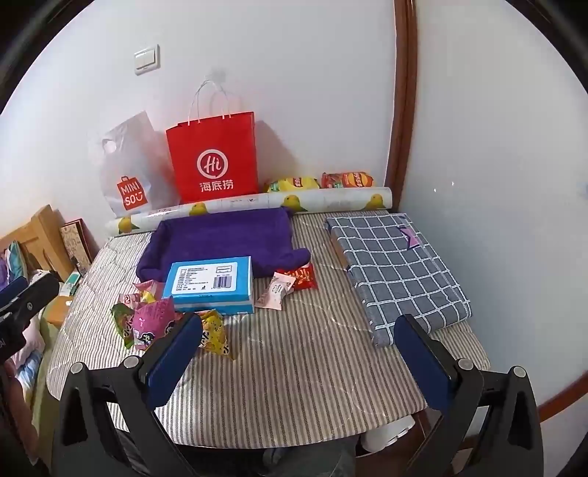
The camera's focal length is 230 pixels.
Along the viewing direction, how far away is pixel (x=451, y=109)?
Pixel (x=451, y=109) sits about 15.9 inches away.

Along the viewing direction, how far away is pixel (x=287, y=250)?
Pixel (x=287, y=250) sits about 17.8 inches away.

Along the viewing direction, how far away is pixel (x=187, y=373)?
Pixel (x=187, y=373) sits about 11.0 inches away.

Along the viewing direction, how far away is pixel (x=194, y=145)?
Pixel (x=194, y=145) sits about 19.1 inches away.

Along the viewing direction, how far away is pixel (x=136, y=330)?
Pixel (x=136, y=330) sits about 10.1 inches away.

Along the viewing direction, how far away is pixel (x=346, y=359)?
Pixel (x=346, y=359) sits about 12.2 inches away.

